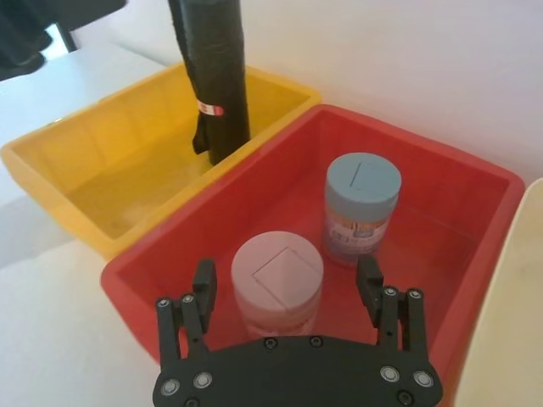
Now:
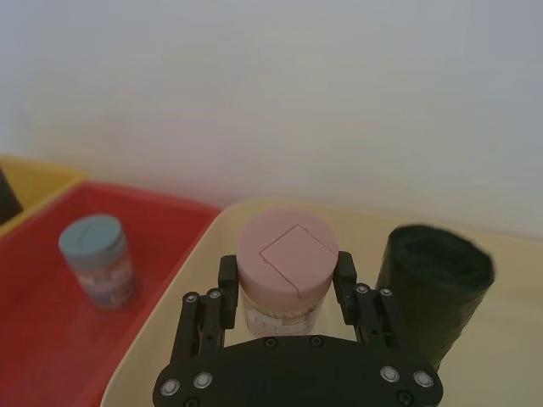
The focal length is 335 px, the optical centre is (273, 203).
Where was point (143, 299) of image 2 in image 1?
[381, 265]
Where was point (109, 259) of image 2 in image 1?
[381, 216]
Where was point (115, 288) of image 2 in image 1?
[365, 249]
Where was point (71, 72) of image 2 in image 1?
out of view
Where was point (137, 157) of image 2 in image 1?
[386, 85]
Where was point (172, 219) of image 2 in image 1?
[431, 175]
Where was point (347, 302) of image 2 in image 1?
on the gripper
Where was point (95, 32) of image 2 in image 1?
out of view
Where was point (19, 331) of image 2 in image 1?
hidden
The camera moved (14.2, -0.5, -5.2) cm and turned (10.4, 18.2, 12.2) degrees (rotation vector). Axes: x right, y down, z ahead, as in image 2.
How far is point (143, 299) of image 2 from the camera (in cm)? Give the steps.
Match in image 1: (381, 265)
Lens distortion: small
Without the rotation = (381, 265) rotated by (-10.4, -18.2, -12.2) degrees = (291, 312)
Shift in x = 291 - 143 = 148 px
Pixels from centre = 291 - 273 = 18 px
Depth = (focal length * move right - pixels from centre * move ahead) / shift = (335 * 14.2 - 18 * (-5.2)) / 148 = (4757 - (-93.6)) / 148 = 4850.6 / 148 = 32.8 cm
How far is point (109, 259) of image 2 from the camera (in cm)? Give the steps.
Match in image 1: (381, 216)
Lens distortion: small
Without the rotation = (381, 216) rotated by (-10.4, -18.2, -12.2) degrees = (279, 264)
Shift in x = 279 - 109 = 170 px
Pixels from centre = 279 - 273 = 6 px
Depth = (focal length * move right - pixels from centre * move ahead) / shift = (335 * 14.2 - 6 * (-5.2)) / 170 = (4757 - (-31.2)) / 170 = 4788.2 / 170 = 28.2 cm
